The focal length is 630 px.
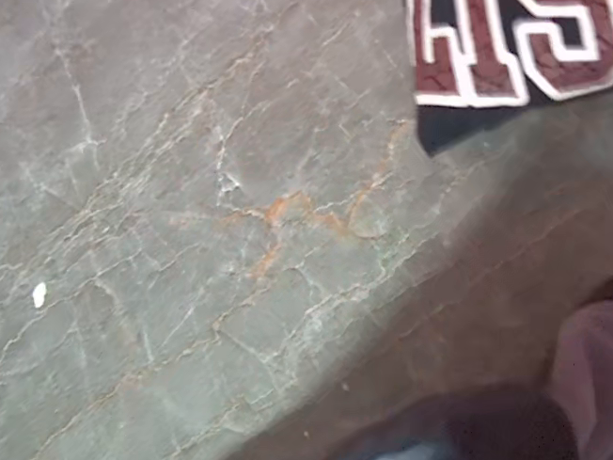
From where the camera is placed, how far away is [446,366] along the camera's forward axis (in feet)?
0.63

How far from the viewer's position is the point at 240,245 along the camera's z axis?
23.3 cm

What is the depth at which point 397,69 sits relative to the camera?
0.21 meters

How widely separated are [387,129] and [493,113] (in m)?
0.05

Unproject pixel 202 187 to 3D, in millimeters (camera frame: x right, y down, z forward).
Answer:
(-32, -15, 242)

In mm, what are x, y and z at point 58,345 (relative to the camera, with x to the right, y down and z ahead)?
(-78, 35, 266)

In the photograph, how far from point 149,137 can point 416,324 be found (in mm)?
117

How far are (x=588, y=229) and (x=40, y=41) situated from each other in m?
0.22

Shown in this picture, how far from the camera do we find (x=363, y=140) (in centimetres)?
21.2

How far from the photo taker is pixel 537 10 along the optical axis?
0.479 feet

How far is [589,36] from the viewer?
0.14 meters

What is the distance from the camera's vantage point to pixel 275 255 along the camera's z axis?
22.6 centimetres

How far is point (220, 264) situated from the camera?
23.6cm

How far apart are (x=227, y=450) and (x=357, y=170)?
0.09 metres

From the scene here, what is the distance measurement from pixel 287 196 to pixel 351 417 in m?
0.07

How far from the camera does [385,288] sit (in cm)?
20.5

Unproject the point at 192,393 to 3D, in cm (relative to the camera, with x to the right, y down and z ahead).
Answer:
(-3.2, 4.8, 23.7)
